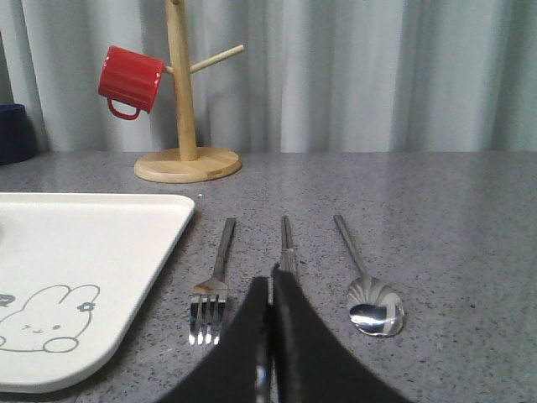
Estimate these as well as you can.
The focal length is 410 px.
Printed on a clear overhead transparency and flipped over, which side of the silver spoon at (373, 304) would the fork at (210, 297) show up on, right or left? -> Right.
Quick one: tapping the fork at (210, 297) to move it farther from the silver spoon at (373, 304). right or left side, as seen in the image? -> Right.
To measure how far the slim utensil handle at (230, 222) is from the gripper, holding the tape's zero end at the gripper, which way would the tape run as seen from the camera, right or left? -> Left.
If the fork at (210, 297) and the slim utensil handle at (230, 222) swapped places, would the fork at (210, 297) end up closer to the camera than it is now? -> No.
